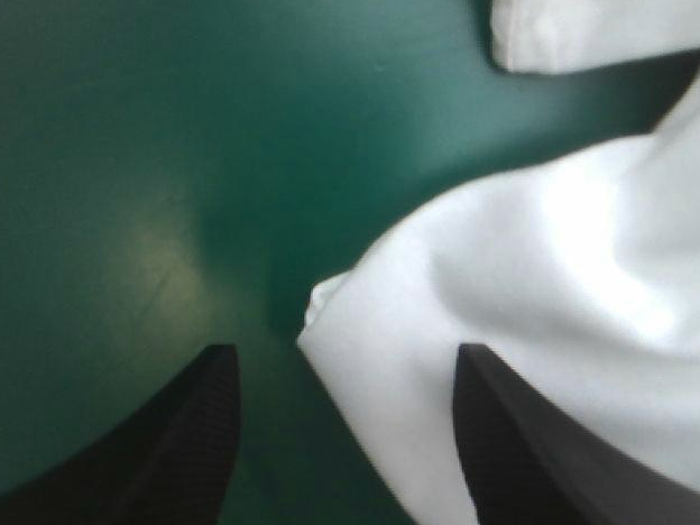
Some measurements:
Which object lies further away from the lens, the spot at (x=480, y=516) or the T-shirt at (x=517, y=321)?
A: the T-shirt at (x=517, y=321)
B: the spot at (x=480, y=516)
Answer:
A: the T-shirt at (x=517, y=321)
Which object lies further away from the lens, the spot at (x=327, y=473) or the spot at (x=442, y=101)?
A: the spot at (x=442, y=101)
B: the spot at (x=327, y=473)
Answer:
B: the spot at (x=327, y=473)
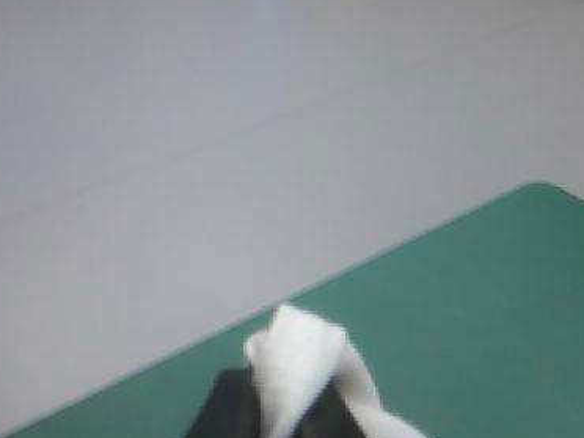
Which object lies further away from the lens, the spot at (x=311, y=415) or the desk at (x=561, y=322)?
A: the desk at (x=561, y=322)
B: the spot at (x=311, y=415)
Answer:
A: the desk at (x=561, y=322)
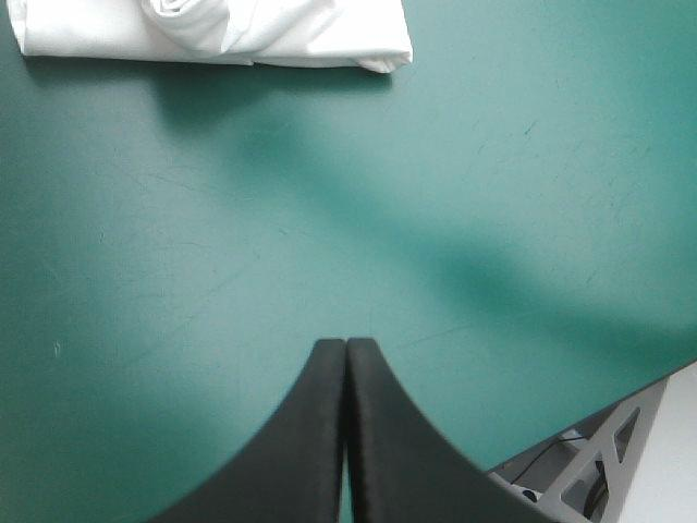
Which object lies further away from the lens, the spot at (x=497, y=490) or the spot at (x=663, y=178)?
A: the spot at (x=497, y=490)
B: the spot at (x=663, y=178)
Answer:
B: the spot at (x=663, y=178)
